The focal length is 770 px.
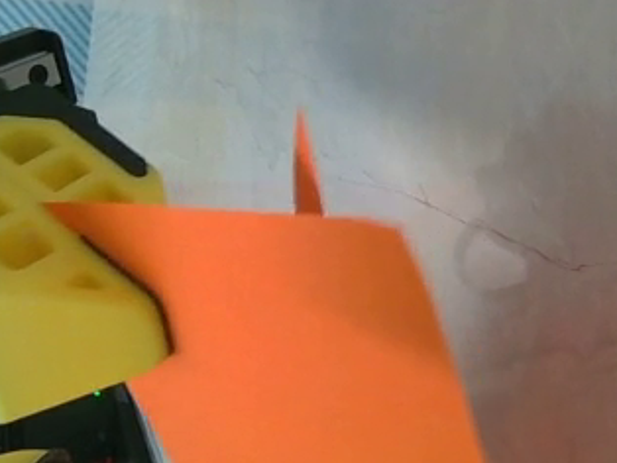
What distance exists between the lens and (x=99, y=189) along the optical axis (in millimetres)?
164

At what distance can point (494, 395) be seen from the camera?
0.624 ft

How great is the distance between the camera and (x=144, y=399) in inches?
6.73

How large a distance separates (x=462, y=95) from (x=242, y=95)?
16.6cm

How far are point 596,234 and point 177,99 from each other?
0.322 m

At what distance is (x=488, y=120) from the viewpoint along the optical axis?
191mm

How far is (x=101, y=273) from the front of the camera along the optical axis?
0.483 ft

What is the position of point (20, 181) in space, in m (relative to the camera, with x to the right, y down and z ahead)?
(-0.057, -0.010, 0.160)

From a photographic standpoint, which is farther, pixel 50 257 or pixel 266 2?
pixel 266 2

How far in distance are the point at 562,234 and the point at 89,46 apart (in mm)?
660

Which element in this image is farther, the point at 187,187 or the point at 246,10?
the point at 187,187

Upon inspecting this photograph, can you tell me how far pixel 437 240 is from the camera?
21.2cm

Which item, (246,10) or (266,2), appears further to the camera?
(246,10)

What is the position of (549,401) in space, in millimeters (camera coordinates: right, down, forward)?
(55, 39, 173)

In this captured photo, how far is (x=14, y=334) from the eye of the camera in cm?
14.3

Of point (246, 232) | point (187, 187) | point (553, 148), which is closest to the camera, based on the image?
point (246, 232)

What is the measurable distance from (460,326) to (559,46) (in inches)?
3.04

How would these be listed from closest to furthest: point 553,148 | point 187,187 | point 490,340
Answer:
point 553,148 → point 490,340 → point 187,187

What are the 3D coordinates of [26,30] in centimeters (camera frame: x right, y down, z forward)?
(-7.6, -5.5, 21.3)

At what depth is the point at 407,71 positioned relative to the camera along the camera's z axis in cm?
22.5

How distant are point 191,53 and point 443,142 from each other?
0.242 meters

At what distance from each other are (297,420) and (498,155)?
0.289 feet

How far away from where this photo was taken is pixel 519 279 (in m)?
0.181
